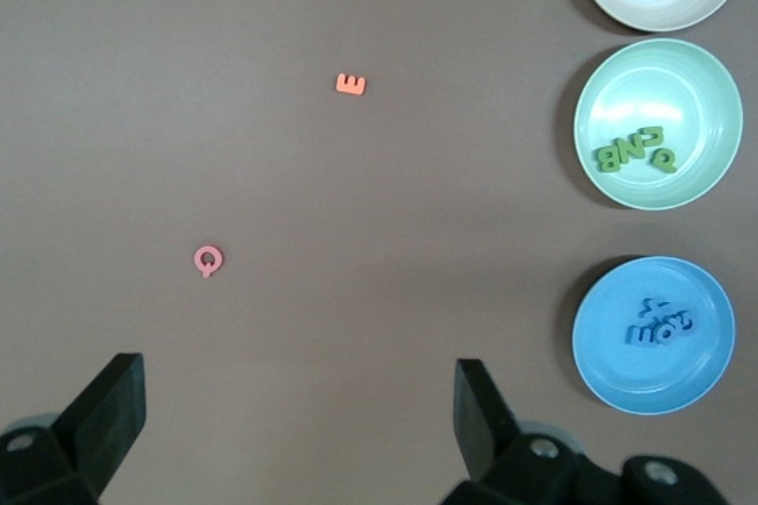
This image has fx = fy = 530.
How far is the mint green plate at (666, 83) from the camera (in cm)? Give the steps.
Real size ≈ 19.8 cm
Edges: (658, 38), (658, 208)
Apparent size = 208 - 38 = 170 px
Distance from the camera = focal length * real size / apparent size = 530 * 19.8 / 170 = 61.7 cm
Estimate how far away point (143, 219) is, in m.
0.63
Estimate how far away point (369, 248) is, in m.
0.64
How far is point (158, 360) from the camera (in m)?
0.65
